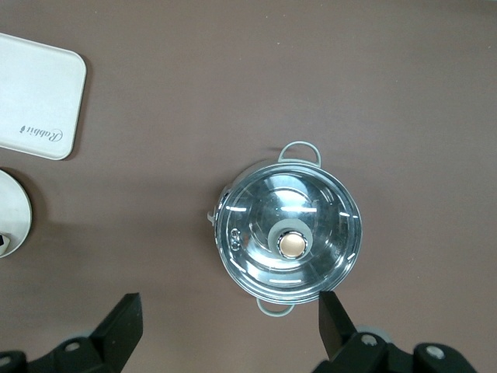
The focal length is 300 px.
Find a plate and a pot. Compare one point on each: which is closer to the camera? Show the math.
Plate: pixel (14, 200), depth ≈ 62.0 cm
Pot: pixel (285, 221), depth ≈ 46.5 cm
Comparison: 46.5 < 62.0
Closer to the camera: pot
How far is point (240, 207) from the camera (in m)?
0.546
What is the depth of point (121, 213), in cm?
63.9
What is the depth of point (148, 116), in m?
0.615
